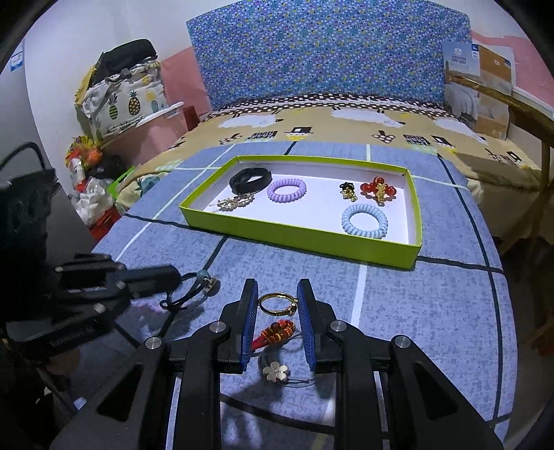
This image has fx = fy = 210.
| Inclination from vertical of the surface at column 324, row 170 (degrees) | 14 |
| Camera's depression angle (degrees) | 41 |
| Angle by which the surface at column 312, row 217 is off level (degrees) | 1 |
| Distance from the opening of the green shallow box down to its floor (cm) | 3.0 |
